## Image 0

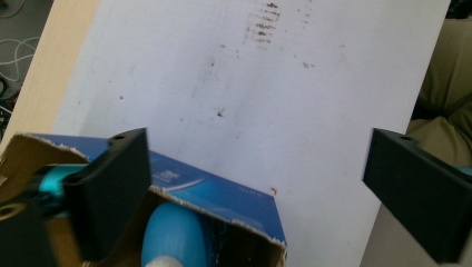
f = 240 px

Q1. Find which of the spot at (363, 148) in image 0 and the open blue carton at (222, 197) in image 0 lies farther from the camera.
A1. the spot at (363, 148) in image 0

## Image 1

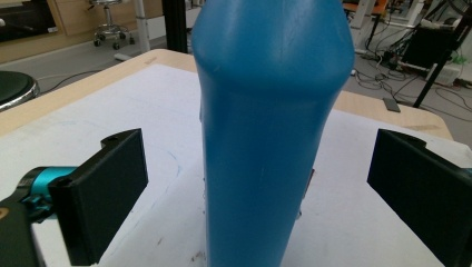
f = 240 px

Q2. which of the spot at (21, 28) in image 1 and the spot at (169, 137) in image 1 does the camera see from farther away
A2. the spot at (21, 28) in image 1

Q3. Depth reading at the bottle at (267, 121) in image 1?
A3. 68 mm

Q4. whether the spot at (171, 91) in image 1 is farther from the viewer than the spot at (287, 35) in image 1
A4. yes

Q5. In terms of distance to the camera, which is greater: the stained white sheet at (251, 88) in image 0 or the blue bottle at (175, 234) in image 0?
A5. the stained white sheet

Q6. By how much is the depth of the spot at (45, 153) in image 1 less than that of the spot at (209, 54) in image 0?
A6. 113 mm

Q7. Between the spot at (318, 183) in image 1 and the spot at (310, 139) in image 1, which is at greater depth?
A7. the spot at (318, 183) in image 1

